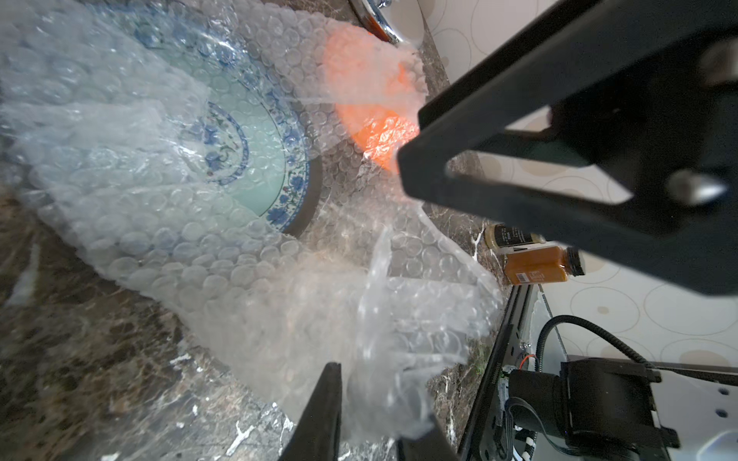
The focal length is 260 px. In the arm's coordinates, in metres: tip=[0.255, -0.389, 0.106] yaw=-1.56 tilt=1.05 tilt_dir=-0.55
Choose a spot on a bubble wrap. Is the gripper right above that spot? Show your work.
Bubble wrap: pixel (139, 228)
Where the gripper would land: (262, 359)
Offset right in the image: about -0.073 m
Offset up in the image: about 0.056 m
Image right, in the arm's axes = (cos(yaw), sin(yaw)) = (cos(-1.56), sin(-1.56)) = (0.011, -1.000)
Image up, in the arm's axes = (-sin(yaw), cos(yaw)) = (1.000, 0.011)
Move = offset right * image right + offset up * image up = -0.073 * (0.011, -1.000) + 0.056 * (1.000, 0.011) = (0.055, 0.074) m
New position = tip + move = (0.255, -0.389) + (0.055, 0.074) = (0.310, -0.315) m
Length of the move = sqrt(0.055^2 + 0.074^2) = 0.092 m
Lined up (within 0.02 m)? 0.092 >= 0.02, so no
